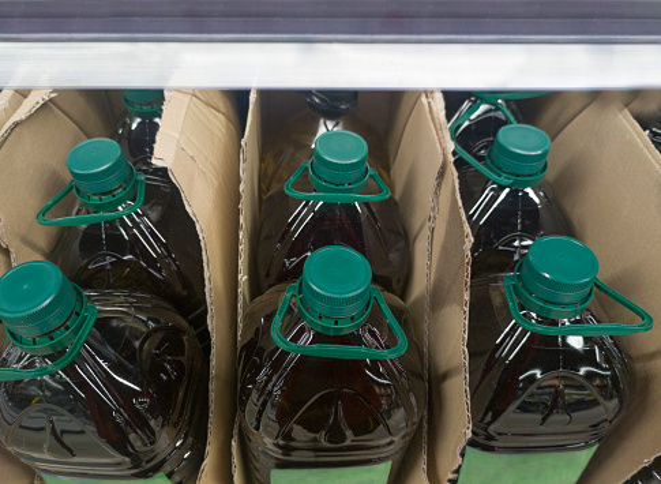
depth of the green bottle cap seen at (559,270): 483 millimetres
3D dist the green bottle cap seen at (559,270) to the point at (506,175): 114 millimetres
the plastic bottle seen at (127,233) camera depth: 576 millimetres
point-to-point distance the point at (55,17)–the green plastic handle seen at (579,327): 377 millimetres
camera depth of the green plastic handle seen at (579,327): 487 millimetres
